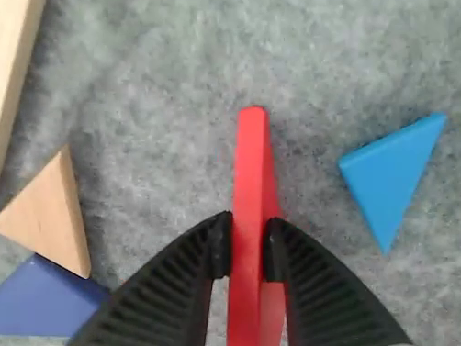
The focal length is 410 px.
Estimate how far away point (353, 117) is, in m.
0.129
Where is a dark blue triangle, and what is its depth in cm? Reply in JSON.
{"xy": [37, 300], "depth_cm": 14.0}
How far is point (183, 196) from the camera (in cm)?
13.8
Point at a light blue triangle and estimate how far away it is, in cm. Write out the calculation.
Pixel: (388, 176)
Edges: (346, 154), (417, 185)
Size in the image = sqrt((417 - 346)^2 + (185 - 154)^2) = 77 px
True size ≈ 2.4 cm
Depth = focal length * true size / size in the image = 410 * 2.4 / 77 = 12.8 cm
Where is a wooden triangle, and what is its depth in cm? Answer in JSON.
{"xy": [48, 213], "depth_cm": 12.7}
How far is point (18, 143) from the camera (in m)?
0.129
